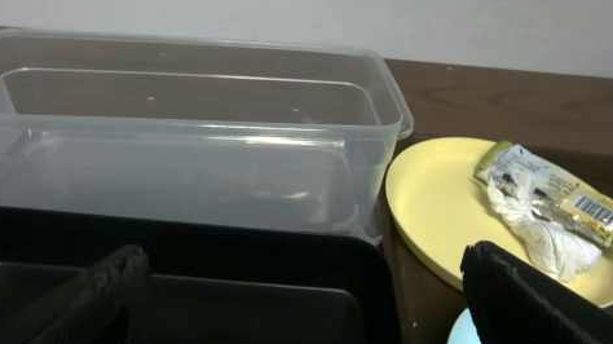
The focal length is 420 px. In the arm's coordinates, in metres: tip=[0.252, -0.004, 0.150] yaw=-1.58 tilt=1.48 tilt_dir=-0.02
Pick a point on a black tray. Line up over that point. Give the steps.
Black tray: pixel (256, 289)
Where the gripper would land: below the picture
Error right in the picture ≈ -0.013 m
Error up in the picture ≈ 0.111 m
Picture right, in the arm's axes = (cos(yaw), sin(yaw)) = (cos(-1.58), sin(-1.58)) = (-0.009, -1.000)
Picture up, in the arm's axes = (-sin(yaw), cos(yaw)) = (1.000, -0.009)
Move = error right × picture right + error up × picture up = -0.013 × (-0.009, -1.000) + 0.111 × (1.000, -0.009) = (0.111, 0.012) m
Goal = tip + move = (0.252, -0.004) + (0.111, 0.012) = (0.363, 0.008) m
Distance to move = √(0.111² + 0.012²) = 0.112 m
Already lined up (within 0.02 m)? 0.112 ≥ 0.02, so no
